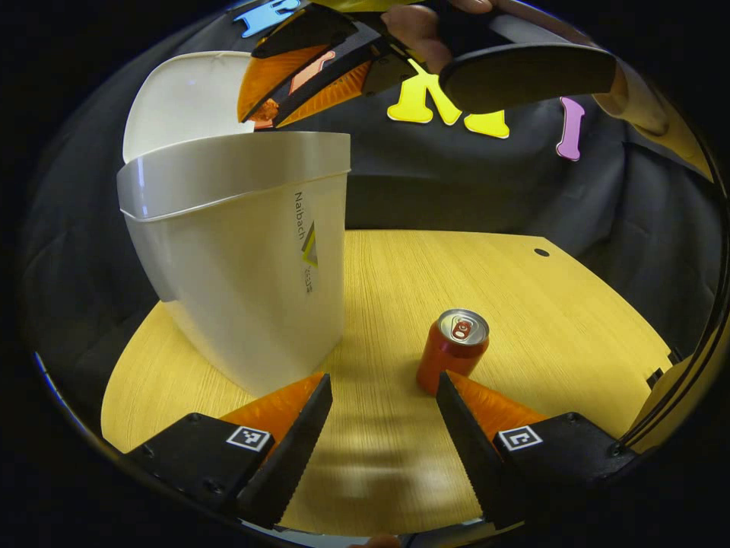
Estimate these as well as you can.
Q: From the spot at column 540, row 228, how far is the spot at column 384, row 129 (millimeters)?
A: 602
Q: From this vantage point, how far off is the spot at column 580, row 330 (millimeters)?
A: 292
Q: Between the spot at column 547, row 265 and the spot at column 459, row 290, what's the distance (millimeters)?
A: 321
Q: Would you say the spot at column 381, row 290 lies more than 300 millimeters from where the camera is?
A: yes
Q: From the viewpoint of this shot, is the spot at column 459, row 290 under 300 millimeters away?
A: no
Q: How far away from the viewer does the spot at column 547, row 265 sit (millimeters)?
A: 506
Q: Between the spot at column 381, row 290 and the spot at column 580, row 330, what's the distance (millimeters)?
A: 379
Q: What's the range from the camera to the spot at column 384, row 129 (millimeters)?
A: 476
